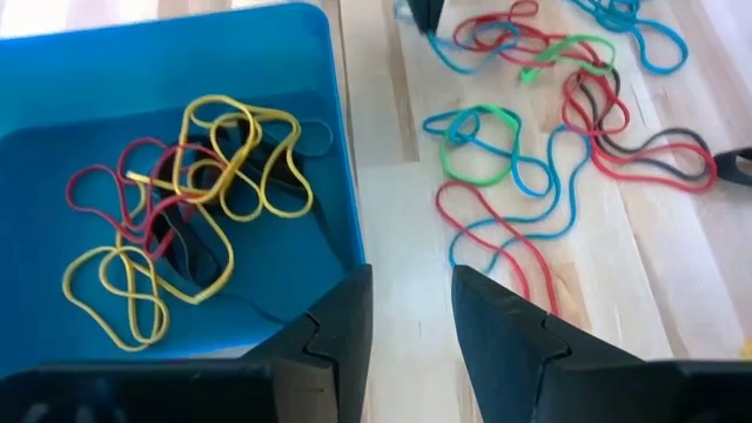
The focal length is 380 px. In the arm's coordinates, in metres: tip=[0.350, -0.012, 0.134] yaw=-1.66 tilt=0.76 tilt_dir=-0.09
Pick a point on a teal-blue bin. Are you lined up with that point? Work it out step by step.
Teal-blue bin: at (100, 86)
Spot straight below the gripper: (398, 331)
Error right in the picture: about -0.191 m
Error up in the picture: about 0.149 m
Picture right, in the arm's axes = (cos(yaw), sin(yaw)) = (cos(-1.66), sin(-1.66)) = (-0.089, -0.996)
Picture up, in the arm's axes = (-sin(yaw), cos(yaw)) = (0.996, -0.089)
Move = error right * picture right + error up * picture up = -0.191 * (-0.089, -0.996) + 0.149 * (0.996, -0.089) = (0.165, 0.177) m
Goal = tip + move = (0.350, -0.012) + (0.165, 0.177) = (0.515, 0.165) m
Length of the move = sqrt(0.165^2 + 0.177^2) = 0.242 m
Lined up (within 0.02 m)? 0.242 >= 0.02, so no
